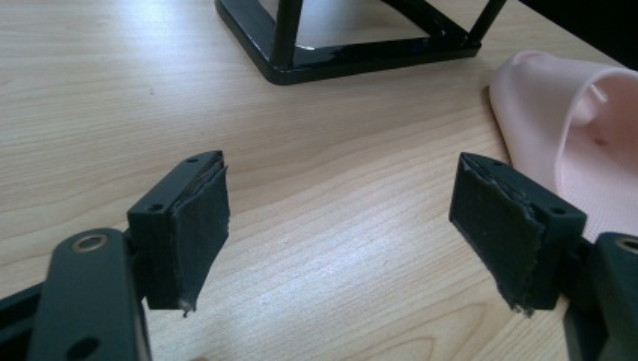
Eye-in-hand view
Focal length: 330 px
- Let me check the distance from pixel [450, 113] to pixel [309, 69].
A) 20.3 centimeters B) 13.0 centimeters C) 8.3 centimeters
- B)
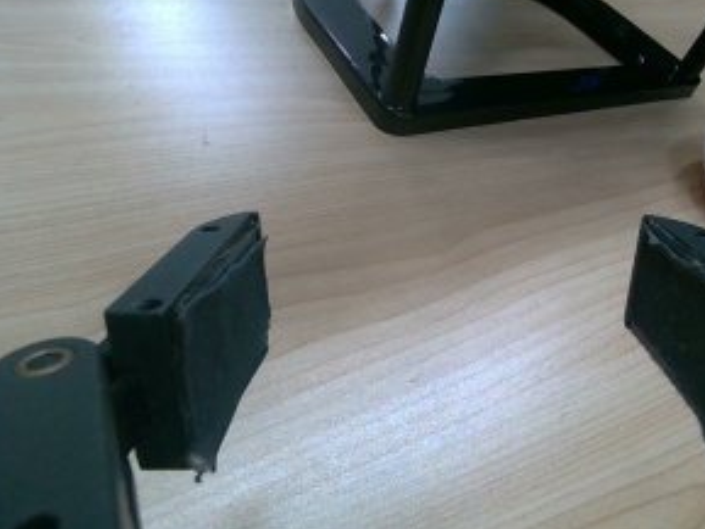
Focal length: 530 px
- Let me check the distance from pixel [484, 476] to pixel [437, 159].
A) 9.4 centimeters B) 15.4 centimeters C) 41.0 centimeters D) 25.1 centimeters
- B)
